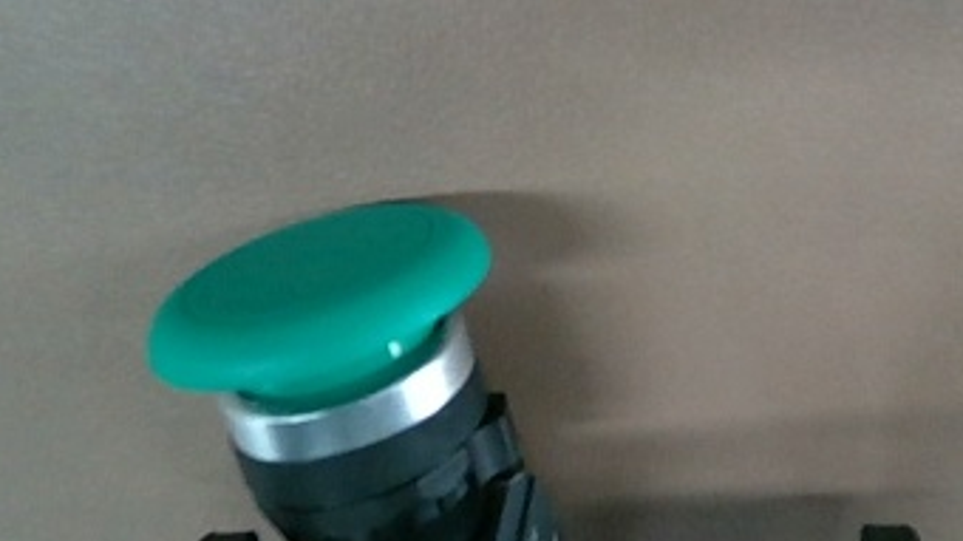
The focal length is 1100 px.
How long does the green-capped button located at (x=321, y=310) measure from end to end?
A: 8.6 cm
B: 3.9 cm
C: 5.8 cm
B
what is distance of the green-capped button located at (x=321, y=310) to the camera
A: 12.1 cm
B: 6.1 cm
A
